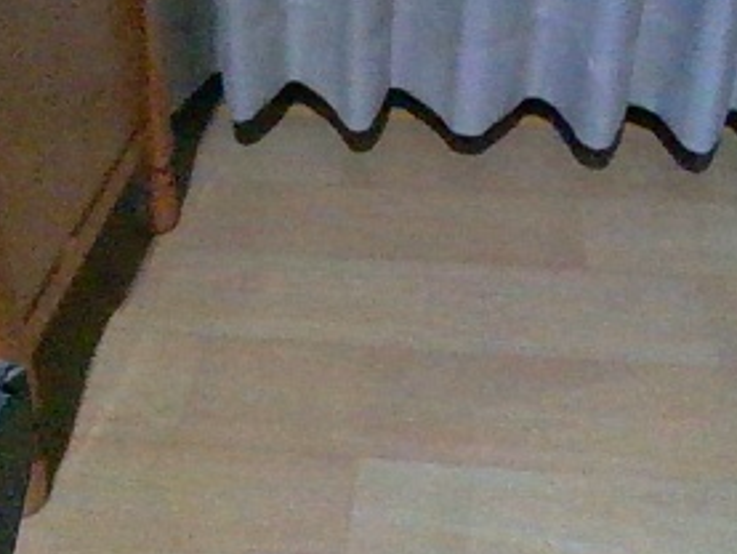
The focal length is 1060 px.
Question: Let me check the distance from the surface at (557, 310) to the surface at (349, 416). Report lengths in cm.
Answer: 22.6

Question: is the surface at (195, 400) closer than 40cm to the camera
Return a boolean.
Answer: false

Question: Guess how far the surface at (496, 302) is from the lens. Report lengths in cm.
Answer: 97.2

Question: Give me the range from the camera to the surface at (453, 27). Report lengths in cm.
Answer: 111.8

